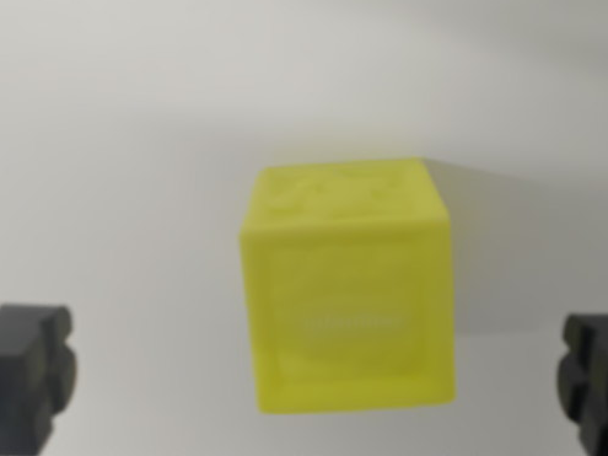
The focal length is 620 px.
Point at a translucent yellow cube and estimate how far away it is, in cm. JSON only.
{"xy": [346, 271], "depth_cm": 15.8}
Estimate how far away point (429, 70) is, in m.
0.196
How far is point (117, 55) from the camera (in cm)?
19.5
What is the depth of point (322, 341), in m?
0.163
